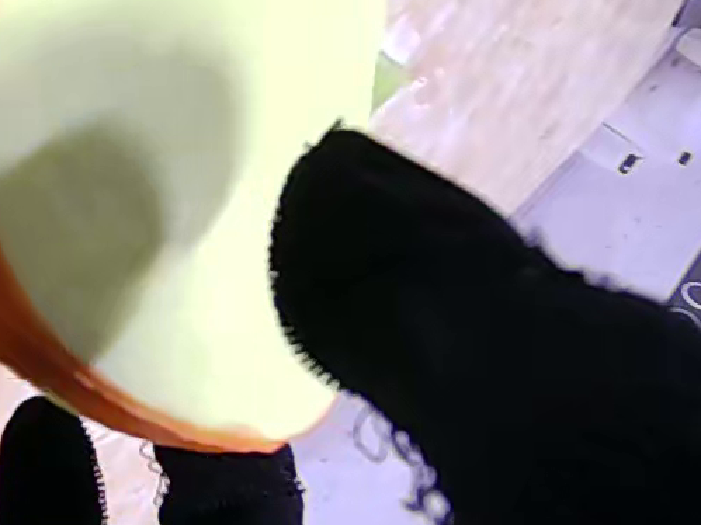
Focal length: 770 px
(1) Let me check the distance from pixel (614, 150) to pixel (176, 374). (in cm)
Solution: 83.8 cm
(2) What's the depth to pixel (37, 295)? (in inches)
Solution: 3.6 in
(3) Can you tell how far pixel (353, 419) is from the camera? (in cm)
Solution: 60.9 cm
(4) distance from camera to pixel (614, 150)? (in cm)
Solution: 88.9 cm
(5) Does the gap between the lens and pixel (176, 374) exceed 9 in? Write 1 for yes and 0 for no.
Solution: 0
